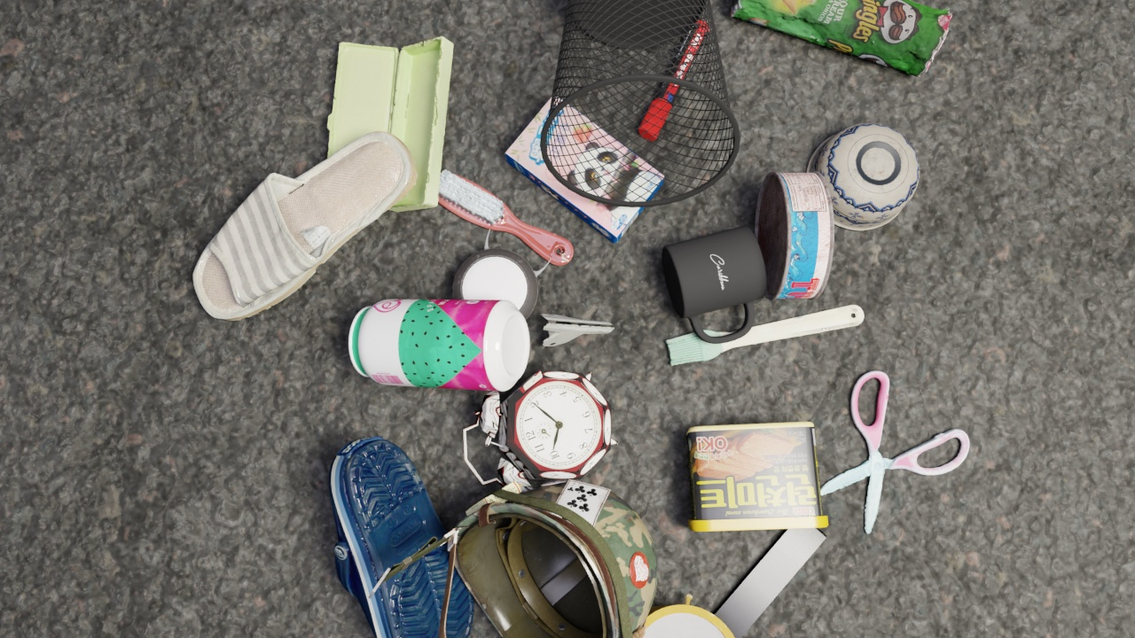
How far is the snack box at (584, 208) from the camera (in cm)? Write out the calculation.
Edge pixels: (523, 129), (634, 220)
Actual size across the view ≈ 15.6 cm
Size in the image = √((634 − 523)² + (220 − 129)²) = 144 px
Focal length ≈ 810 px
Depth = focal length × actual size ÷ size in the image = 810 × 15.6 ÷ 144 = 87.8 cm
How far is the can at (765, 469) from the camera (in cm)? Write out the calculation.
Edge pixels: (689, 476), (818, 476)
Actual size across the view ≈ 12.9 cm
Size in the image = 818 − 689 = 129 px
Depth = focal length × actual size ÷ size in the image = 810 × 12.9 ÷ 129 = 81.0 cm
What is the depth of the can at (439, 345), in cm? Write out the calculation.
Edge pixels: (347, 340), (531, 346)
Actual size across the view ≈ 18.3 cm
Size in the image = √((531 − 347)² + (346 − 340)²) = 184 px
Depth = focal length × actual size ÷ size in the image = 810 × 18.3 ÷ 184 = 80.6 cm
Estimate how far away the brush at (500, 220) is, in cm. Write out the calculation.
Edge pixels: (439, 185), (573, 254)
Actual size across the view ≈ 16.2 cm
Size in the image = √((573 − 439)² + (254 − 185)²) = 151 px
Depth = focal length × actual size ÷ size in the image = 810 × 16.2 ÷ 151 = 86.9 cm
